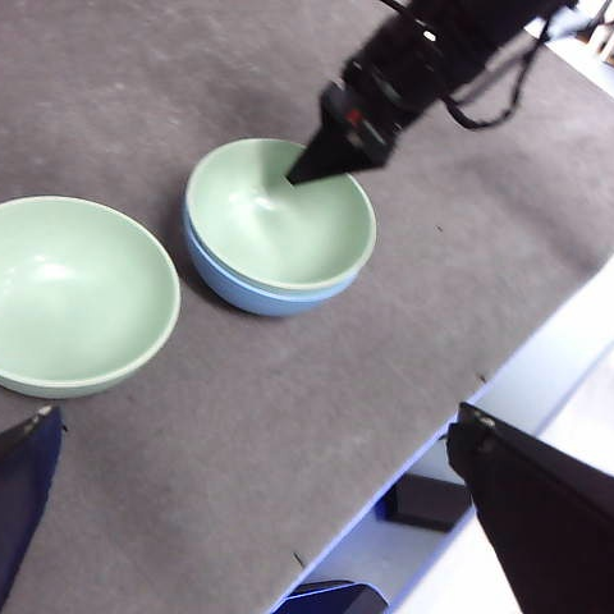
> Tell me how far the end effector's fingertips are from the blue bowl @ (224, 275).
About 0.263 metres
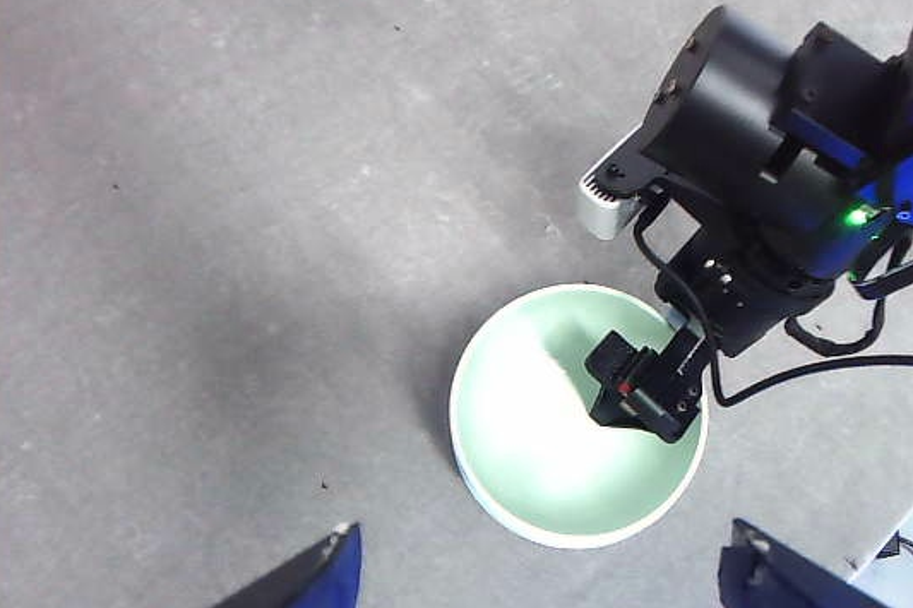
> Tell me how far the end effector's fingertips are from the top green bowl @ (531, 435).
About 0.345 metres
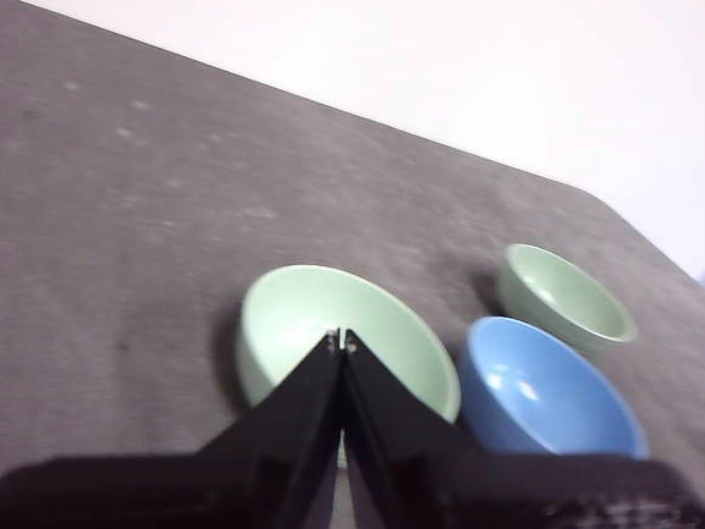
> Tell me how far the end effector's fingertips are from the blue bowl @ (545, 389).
About 0.365 metres
